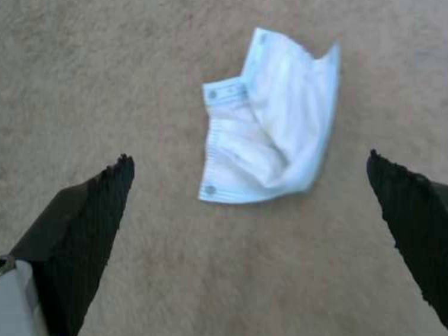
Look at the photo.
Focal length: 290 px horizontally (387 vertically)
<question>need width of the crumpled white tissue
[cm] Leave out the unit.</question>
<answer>9.8</answer>
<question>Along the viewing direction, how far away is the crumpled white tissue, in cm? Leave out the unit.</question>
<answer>22.2</answer>
